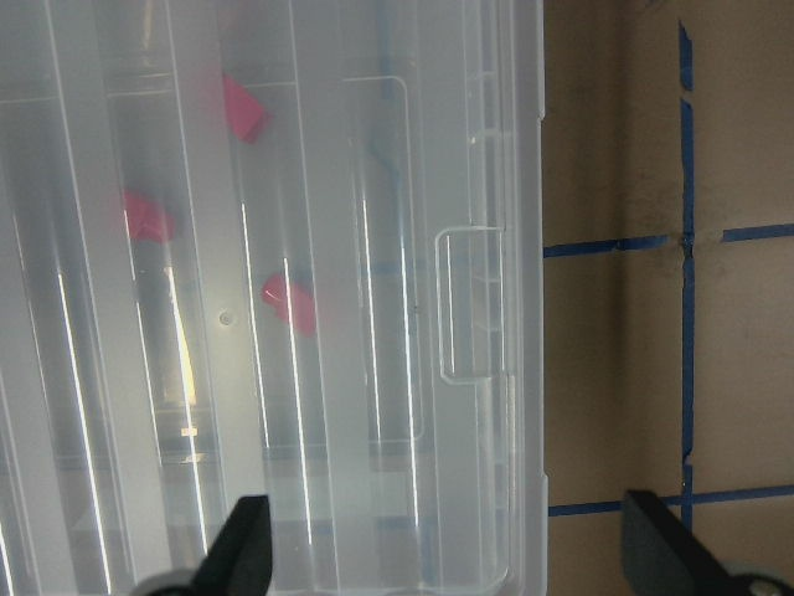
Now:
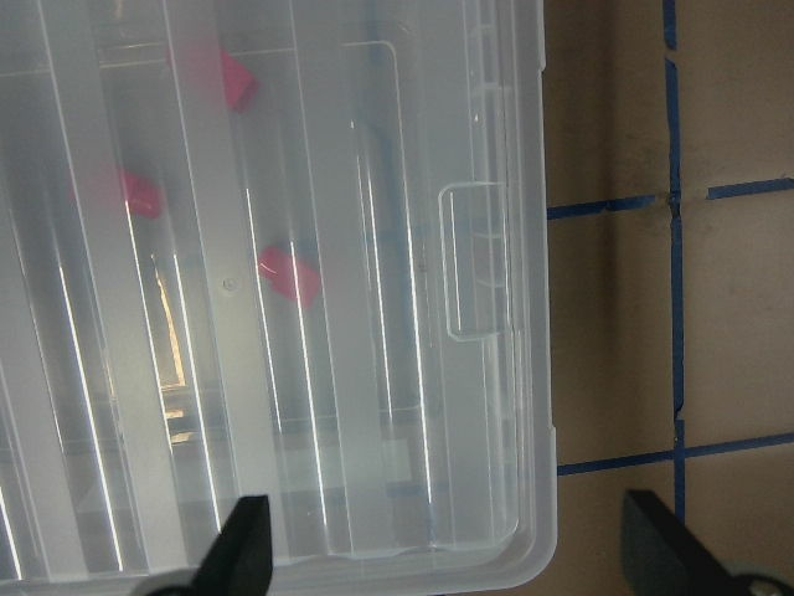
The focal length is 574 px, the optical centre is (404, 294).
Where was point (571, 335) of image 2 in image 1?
[577, 374]
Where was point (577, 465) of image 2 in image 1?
[577, 505]
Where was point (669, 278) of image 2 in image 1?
[680, 320]
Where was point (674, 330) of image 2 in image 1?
[684, 373]
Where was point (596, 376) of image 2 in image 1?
[602, 416]
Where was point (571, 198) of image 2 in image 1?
[580, 235]
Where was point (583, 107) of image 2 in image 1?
[596, 145]
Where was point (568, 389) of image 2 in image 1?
[573, 428]
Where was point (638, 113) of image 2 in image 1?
[652, 152]
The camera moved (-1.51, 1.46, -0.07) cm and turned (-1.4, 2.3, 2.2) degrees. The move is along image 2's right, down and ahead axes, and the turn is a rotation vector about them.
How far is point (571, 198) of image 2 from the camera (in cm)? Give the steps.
In image 1: (580, 235)
Lens distortion: small
With the camera's turn undone = (580, 235) rotated by (1.4, -2.3, -2.2) degrees = (553, 215)
Parallax in x = 553 - 571 = -18 px
Pixels from centre = 553 - 404 = 149 px
Depth = (focal length * move right - pixels from centre * move ahead) / parallax = (574 * (-1.51) - 149 * (-0.07)) / (-18) = (-866.74 - (-10.43)) / (-18) = -856.31 / (-18) = 47.6 cm
